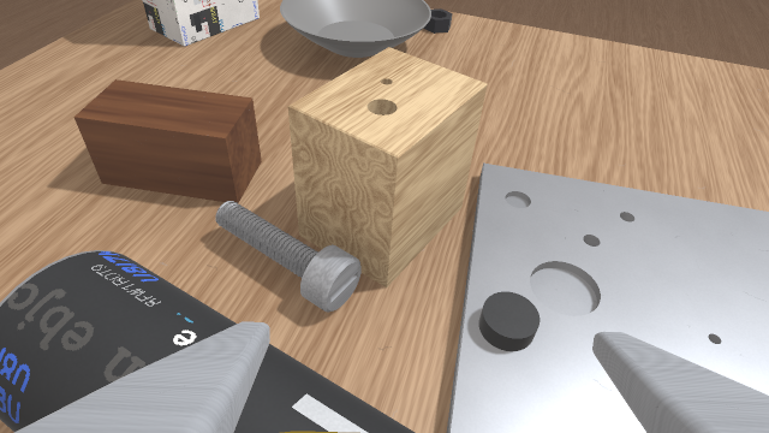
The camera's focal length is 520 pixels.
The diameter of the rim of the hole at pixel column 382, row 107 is 1.1 centimeters.
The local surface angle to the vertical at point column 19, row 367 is 49°.
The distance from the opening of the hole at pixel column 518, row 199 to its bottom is 0.3 centimeters.
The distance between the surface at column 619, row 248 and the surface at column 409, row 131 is 10.9 centimeters.
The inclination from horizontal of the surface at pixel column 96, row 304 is 5°.
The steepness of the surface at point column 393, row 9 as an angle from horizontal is 40°.
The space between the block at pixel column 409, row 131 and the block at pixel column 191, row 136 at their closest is 3.5 centimeters.
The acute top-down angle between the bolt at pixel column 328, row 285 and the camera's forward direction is 57°.
